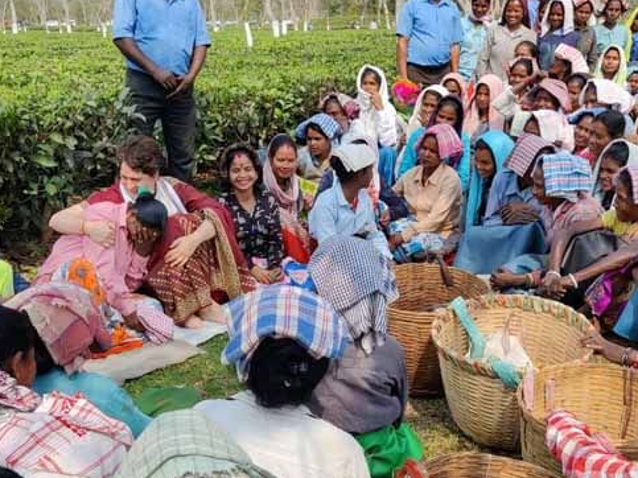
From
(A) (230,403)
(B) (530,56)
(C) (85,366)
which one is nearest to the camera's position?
(A) (230,403)

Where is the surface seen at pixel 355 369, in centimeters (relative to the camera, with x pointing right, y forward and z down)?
(14, 275, 50)

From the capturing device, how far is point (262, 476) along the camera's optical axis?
1.74 m

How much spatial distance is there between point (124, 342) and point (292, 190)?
1.85m

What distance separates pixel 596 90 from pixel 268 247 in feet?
13.4

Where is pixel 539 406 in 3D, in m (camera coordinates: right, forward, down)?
(0.96, 3.15, 0.73)

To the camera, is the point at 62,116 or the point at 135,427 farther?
the point at 62,116

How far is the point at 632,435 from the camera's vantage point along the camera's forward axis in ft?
10.9

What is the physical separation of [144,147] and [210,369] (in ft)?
5.02

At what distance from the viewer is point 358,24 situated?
2078 inches

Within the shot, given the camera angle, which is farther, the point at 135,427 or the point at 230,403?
the point at 135,427

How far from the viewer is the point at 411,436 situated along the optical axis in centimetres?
301

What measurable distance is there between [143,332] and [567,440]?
9.80ft

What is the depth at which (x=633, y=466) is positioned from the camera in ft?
6.85

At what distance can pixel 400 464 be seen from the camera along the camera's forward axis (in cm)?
290

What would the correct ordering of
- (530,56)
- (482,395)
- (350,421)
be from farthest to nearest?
(530,56) → (482,395) → (350,421)

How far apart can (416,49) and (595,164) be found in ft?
10.1

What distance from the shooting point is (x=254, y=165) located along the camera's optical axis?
5.30 meters

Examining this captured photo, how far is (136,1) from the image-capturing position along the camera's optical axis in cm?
575

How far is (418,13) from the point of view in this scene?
315 inches

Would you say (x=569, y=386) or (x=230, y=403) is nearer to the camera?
(x=230, y=403)

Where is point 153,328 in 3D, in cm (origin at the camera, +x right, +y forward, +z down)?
(-107, 447, 58)

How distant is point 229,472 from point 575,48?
874 centimetres
